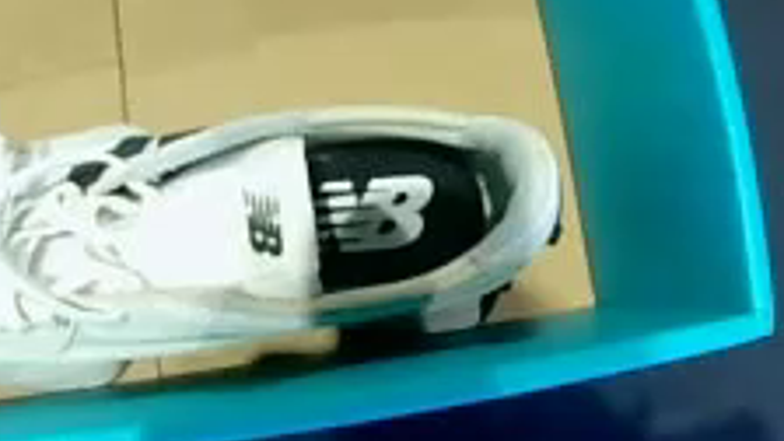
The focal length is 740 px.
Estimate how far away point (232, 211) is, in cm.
23.9
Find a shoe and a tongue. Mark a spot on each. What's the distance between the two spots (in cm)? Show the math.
Shoe: at (75, 257), depth ≈ 24.6 cm
Tongue: at (229, 222), depth ≈ 23.9 cm
Difference in the image plane ≈ 5.7 cm
Depth difference = 24.6 - 23.9 = 0.7 cm
Total distance = √(difference in the image plane² + depth difference²) = √(5.7² + 0.7²) = 5.7 cm
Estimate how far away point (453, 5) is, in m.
0.34
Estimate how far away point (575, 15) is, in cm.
30.8
